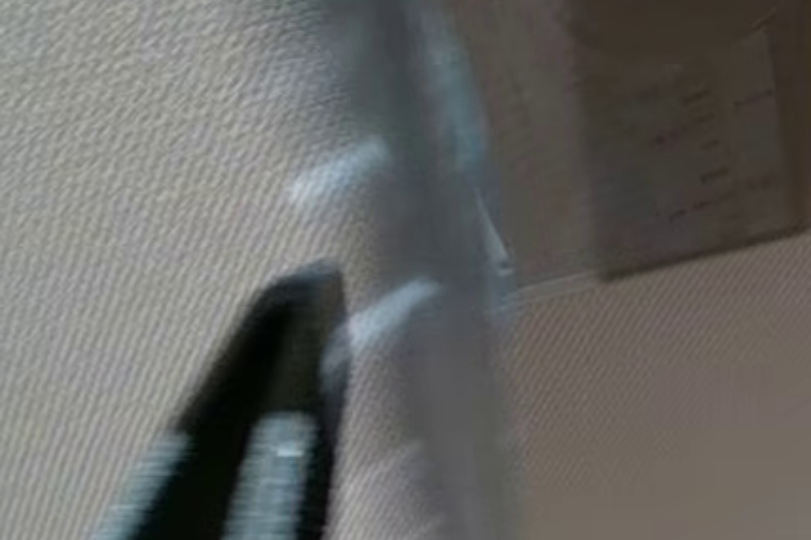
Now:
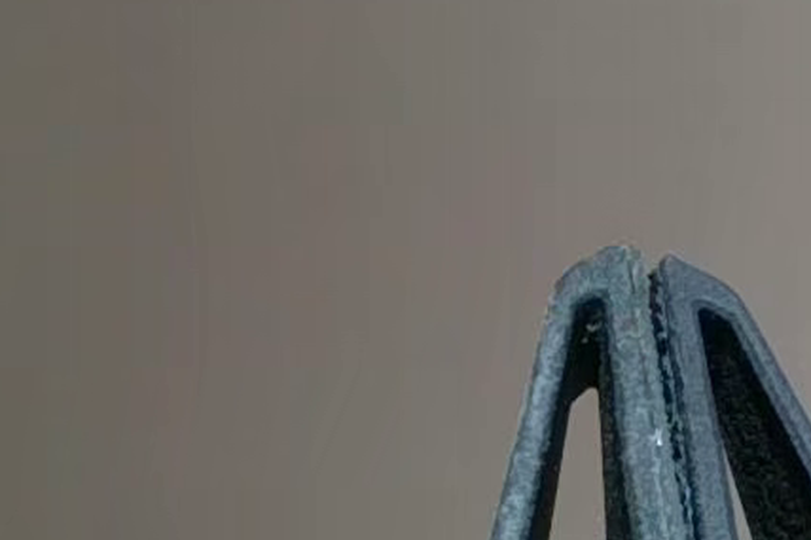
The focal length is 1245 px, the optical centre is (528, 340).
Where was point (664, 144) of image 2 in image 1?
out of view
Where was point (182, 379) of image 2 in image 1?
out of view
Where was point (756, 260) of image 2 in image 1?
out of view
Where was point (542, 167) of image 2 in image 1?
out of view
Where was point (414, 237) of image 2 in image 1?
out of view
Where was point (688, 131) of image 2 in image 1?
out of view
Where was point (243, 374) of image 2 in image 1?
out of view
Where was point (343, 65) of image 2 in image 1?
out of view
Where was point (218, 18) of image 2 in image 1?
out of view
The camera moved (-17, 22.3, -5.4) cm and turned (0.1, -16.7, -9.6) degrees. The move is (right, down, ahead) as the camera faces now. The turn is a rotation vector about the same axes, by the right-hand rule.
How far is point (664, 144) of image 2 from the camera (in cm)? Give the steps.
Match in image 1: out of view, so can't triangulate
Estimated depth: about 40.3 cm
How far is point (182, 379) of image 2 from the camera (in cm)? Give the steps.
Match in image 1: out of view, so can't triangulate
Estimated depth: about 48.6 cm
